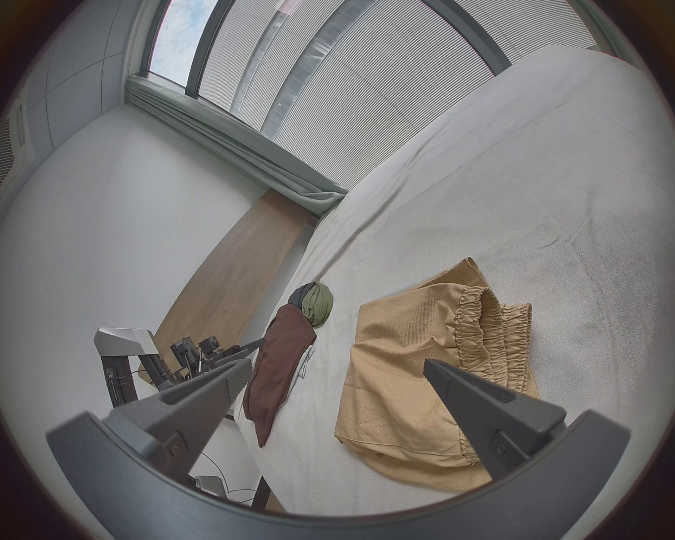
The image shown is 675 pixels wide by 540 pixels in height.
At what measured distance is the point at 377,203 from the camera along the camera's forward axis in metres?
0.64

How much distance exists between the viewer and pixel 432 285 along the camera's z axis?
219 mm

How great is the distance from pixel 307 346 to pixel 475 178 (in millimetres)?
554

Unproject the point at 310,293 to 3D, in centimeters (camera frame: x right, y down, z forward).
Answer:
(-8.3, 7.1, 57.0)

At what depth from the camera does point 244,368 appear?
8.2 centimetres

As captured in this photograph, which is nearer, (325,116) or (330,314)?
(330,314)

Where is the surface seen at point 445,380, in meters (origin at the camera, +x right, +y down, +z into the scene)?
(0.049, 0.049, 0.067)

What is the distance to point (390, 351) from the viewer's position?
0.21 m

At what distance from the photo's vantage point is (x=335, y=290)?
530 millimetres

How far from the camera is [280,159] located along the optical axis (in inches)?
43.33

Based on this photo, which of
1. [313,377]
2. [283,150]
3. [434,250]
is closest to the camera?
[434,250]

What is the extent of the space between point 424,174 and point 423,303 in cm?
44.4

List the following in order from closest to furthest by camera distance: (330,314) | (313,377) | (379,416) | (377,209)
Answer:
(379,416) → (313,377) → (330,314) → (377,209)

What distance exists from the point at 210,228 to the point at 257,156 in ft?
1.95

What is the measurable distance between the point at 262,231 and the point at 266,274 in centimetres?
31.0

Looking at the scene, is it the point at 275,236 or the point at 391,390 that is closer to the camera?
the point at 391,390

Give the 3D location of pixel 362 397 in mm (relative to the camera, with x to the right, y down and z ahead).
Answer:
(30, 151, 189)

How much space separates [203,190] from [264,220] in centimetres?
49.7

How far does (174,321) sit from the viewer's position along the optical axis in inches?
26.93

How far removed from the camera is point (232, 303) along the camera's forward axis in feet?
2.89

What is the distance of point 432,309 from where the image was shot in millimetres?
209

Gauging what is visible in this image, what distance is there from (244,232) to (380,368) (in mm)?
1133
